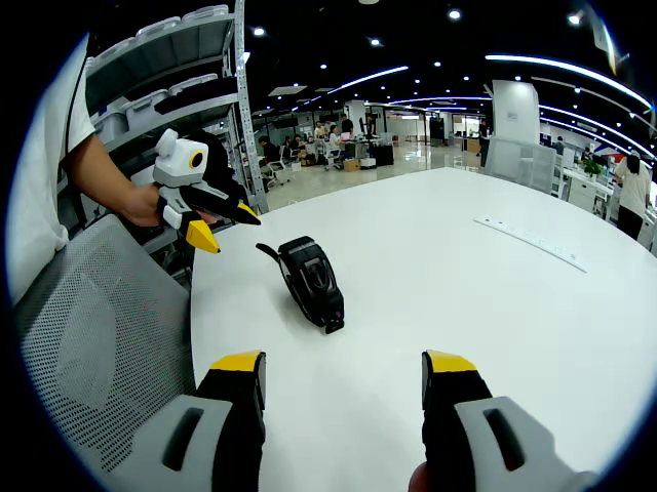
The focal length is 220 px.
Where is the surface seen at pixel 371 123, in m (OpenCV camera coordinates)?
(0.899, -3.489, 5.131)

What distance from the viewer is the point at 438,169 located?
36.56 inches

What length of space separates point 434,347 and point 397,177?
74.4cm

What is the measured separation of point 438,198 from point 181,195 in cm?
61.5

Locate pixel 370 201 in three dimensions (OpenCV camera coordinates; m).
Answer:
(0.090, -0.142, 0.594)

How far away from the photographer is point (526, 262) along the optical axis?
10.86 inches

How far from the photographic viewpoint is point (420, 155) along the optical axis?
476.4cm

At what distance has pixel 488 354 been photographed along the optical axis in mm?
169

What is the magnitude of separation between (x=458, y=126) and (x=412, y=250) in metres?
6.65

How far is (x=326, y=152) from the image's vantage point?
4.98 metres

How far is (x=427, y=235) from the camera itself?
0.39m

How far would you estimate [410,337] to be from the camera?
0.21m

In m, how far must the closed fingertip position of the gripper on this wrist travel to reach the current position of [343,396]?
0.08

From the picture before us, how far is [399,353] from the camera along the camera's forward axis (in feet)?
0.65

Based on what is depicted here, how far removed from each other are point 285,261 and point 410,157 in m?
5.46

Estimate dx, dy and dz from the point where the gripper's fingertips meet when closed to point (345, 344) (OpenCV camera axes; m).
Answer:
(0.004, 0.036, 0.090)

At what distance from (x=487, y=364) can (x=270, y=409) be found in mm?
214

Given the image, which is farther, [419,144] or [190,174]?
[419,144]

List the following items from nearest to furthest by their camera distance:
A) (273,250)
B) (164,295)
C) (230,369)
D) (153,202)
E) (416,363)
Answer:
(230,369) → (416,363) → (153,202) → (164,295) → (273,250)

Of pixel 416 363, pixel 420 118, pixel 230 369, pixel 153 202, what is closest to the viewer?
pixel 230 369

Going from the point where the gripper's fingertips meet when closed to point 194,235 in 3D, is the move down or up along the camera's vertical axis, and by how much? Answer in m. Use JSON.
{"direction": "up", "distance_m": 0.082}

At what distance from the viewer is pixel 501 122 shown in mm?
3334

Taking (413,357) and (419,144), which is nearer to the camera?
(413,357)

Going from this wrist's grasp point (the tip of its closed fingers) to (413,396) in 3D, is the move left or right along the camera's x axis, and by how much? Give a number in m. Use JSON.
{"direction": "right", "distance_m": 0.062}

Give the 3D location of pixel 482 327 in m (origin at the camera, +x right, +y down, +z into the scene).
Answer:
(0.166, 0.087, 0.200)

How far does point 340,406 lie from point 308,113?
6.74 meters

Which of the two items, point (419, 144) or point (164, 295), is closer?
point (164, 295)
